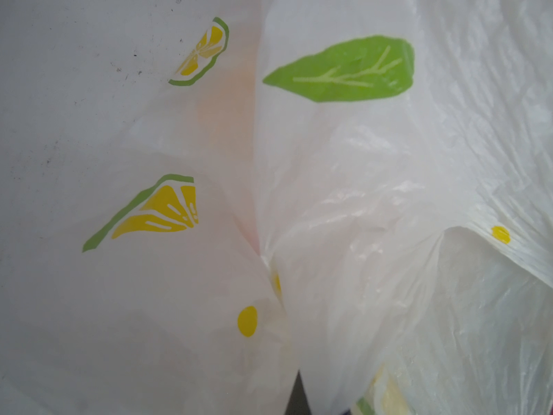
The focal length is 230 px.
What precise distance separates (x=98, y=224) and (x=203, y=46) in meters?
0.19

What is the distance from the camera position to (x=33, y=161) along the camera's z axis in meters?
0.19

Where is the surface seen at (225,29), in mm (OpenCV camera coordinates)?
(-54, -180, 263)

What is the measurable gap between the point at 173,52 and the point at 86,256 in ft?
0.62

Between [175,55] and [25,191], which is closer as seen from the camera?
[25,191]

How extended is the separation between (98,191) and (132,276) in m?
0.07

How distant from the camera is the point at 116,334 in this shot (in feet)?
0.56

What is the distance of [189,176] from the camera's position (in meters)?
0.21

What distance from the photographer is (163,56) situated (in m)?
0.24

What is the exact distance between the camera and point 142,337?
172 mm

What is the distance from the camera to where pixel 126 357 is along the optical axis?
168 mm

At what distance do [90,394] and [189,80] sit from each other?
245 mm

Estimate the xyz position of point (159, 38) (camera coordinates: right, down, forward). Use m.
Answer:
(-0.112, -0.154, 0.241)

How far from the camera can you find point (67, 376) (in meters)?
0.16

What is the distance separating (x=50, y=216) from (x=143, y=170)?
0.07 meters

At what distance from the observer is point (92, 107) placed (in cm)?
20.8

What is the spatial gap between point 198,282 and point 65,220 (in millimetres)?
103

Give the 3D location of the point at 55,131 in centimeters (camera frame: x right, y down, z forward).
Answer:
(-16.9, -5.5, 19.7)

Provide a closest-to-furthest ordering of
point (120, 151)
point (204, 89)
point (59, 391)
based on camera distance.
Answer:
point (59, 391)
point (120, 151)
point (204, 89)

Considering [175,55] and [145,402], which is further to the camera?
[175,55]

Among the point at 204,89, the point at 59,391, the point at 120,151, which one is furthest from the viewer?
the point at 204,89

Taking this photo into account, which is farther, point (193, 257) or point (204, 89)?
point (204, 89)

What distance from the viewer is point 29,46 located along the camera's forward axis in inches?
8.28
